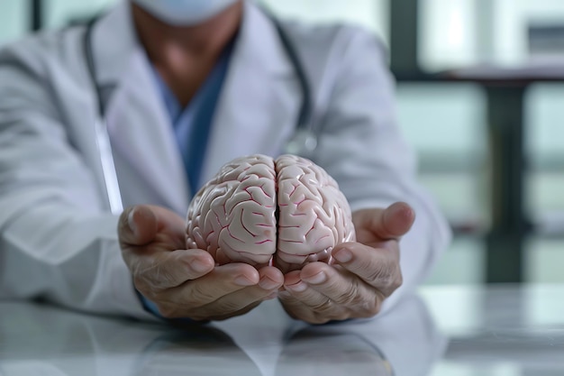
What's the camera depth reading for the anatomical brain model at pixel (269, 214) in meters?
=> 0.92 metres
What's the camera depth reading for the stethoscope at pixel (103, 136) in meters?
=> 1.44 metres
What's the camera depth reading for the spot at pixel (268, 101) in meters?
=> 1.48 metres
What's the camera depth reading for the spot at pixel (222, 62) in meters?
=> 1.52 metres
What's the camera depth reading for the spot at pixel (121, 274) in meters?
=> 1.08 metres
